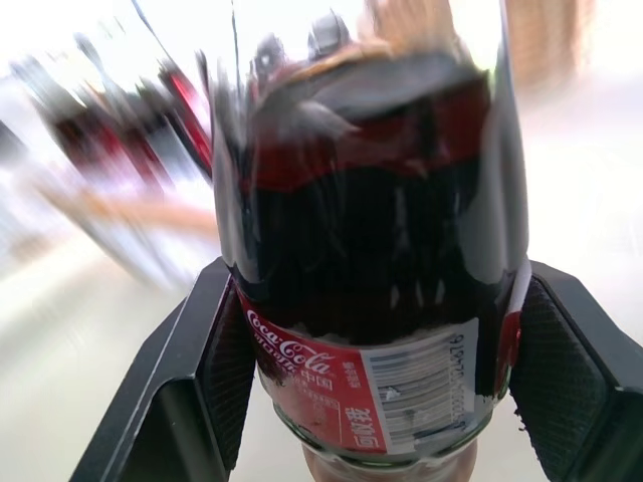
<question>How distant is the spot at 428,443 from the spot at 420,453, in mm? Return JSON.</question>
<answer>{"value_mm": 3}</answer>
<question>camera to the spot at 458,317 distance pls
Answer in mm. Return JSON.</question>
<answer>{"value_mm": 58}</answer>
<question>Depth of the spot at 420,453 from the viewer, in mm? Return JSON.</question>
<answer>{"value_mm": 68}</answer>
